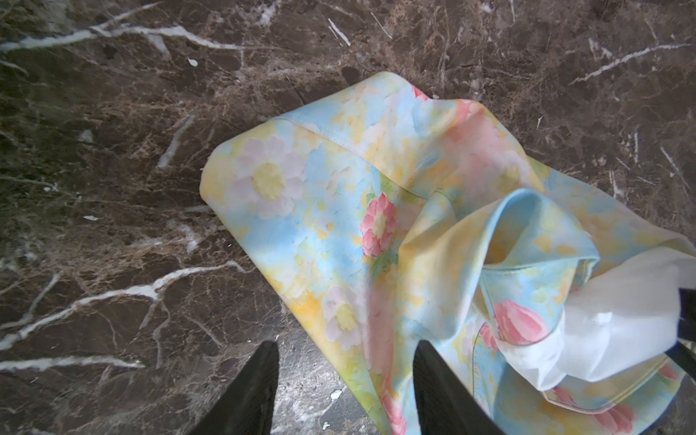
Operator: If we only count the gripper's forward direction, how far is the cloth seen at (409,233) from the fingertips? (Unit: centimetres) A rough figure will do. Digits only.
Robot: 9
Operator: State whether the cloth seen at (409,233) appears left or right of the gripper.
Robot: right
